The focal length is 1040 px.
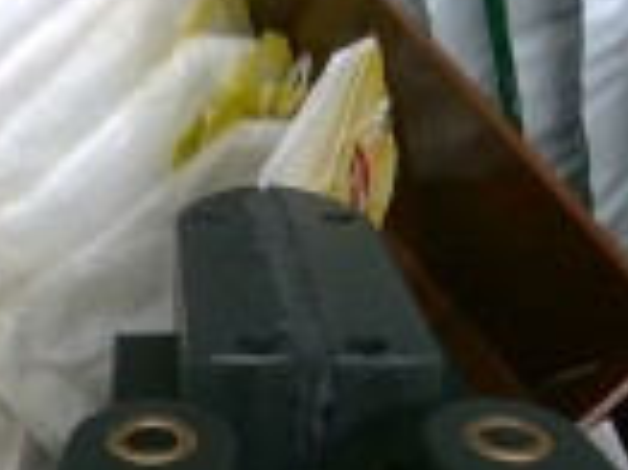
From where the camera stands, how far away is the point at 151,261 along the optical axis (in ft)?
0.45

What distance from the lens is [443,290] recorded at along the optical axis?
0.516 ft

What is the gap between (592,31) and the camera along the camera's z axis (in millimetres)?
132

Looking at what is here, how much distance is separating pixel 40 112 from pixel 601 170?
0.08 metres

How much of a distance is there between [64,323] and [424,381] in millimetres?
61

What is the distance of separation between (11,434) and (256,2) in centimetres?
7.1

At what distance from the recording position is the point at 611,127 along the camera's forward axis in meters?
0.15

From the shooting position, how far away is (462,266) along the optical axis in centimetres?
15.0

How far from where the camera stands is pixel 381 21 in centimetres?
13.5

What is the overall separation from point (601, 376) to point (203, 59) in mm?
66

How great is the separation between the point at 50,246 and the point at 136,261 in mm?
12

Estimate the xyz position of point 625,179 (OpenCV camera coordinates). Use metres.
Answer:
(0.044, -0.008, 0.156)

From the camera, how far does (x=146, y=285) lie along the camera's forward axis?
0.449 ft

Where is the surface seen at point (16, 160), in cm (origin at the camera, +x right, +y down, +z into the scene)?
(-3.8, -1.0, 13.1)

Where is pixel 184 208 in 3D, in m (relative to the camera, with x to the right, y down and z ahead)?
(-0.017, -0.003, 0.137)

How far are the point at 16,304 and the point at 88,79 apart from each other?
0.03 m

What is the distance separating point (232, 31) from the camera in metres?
0.15

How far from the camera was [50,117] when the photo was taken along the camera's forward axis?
13.4cm
